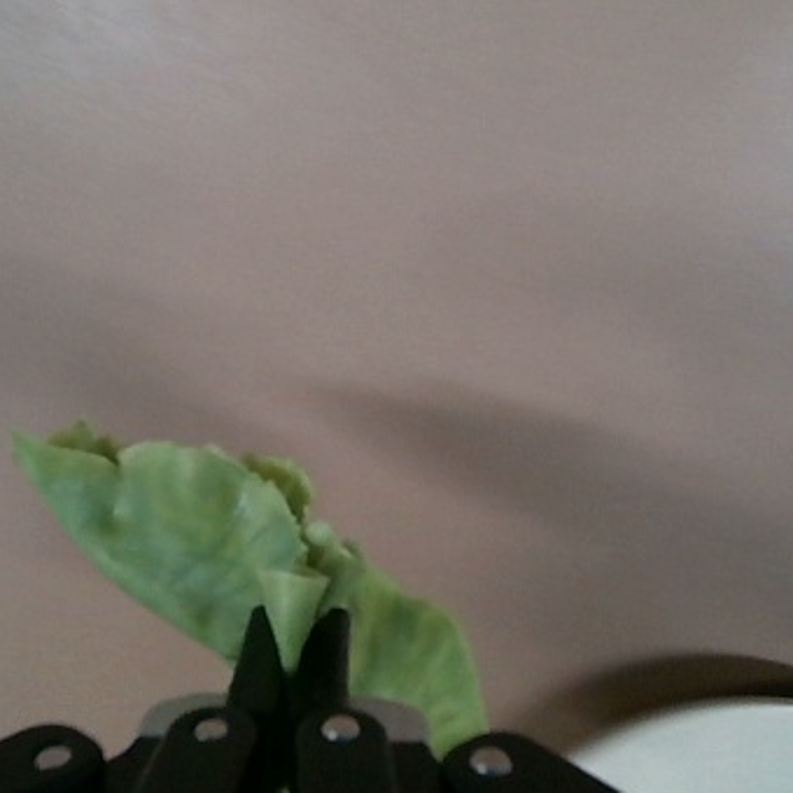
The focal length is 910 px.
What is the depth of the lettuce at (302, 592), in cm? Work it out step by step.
True size ≈ 9.9 cm
Endpoints: (65, 429), (486, 718)
Size in pixels = √((486 - 65)² + (718 - 429)²) = 511 px
Distance = focal length × true size / size in pixels = 910 × 9.9 / 511 = 17.6 cm
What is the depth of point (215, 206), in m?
0.295
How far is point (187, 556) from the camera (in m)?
0.161
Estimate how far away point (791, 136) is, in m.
0.275
